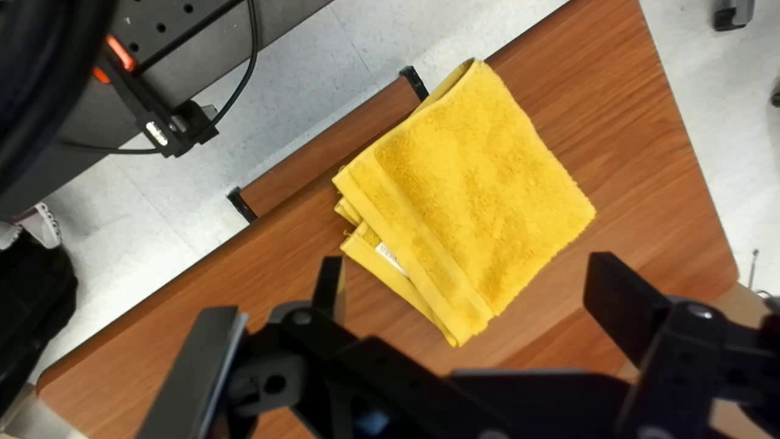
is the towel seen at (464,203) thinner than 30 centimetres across Yes.
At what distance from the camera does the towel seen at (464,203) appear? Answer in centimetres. Close to 37.6 centimetres.
